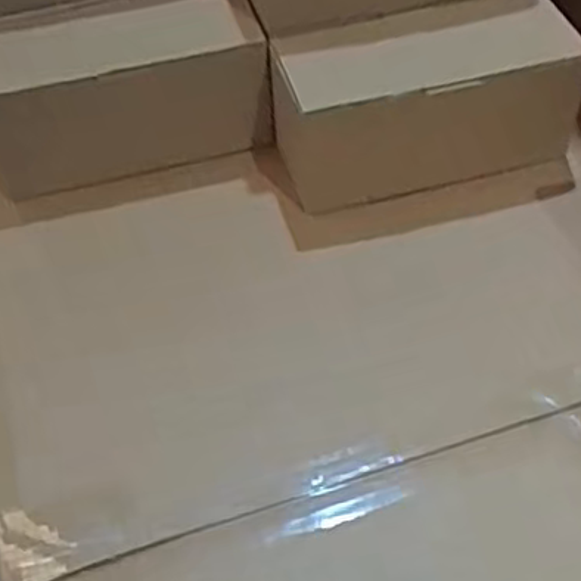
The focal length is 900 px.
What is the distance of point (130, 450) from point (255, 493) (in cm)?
8.6

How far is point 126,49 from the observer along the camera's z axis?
0.660 m

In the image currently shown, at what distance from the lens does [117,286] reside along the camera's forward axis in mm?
638

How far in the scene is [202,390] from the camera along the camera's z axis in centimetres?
58.4

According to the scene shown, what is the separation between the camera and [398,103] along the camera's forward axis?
630mm

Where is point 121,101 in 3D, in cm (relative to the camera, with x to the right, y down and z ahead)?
(-12.5, -14.1, 67.3)

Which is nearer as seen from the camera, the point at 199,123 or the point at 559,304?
the point at 559,304

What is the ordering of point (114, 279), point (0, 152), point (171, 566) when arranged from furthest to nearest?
point (0, 152), point (114, 279), point (171, 566)

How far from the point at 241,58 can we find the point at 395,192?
0.153 metres

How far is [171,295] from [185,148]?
14.5 centimetres

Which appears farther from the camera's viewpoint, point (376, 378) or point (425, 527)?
point (376, 378)

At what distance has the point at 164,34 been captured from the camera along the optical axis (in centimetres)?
66.6

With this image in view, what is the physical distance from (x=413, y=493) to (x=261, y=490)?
0.296ft

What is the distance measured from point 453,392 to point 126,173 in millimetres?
322

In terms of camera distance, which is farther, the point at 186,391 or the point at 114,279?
the point at 114,279

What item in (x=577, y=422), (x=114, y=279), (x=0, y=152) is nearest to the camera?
(x=577, y=422)

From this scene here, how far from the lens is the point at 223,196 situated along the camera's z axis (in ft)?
2.290

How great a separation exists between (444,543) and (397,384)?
108 millimetres

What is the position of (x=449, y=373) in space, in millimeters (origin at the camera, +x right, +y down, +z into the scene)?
(102, 54, 580)

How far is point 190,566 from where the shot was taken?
0.503 metres

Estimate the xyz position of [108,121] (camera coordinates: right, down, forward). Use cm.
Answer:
(-13.8, -12.8, 68.7)

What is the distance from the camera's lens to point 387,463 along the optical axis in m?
0.545

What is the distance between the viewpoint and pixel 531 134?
685 millimetres
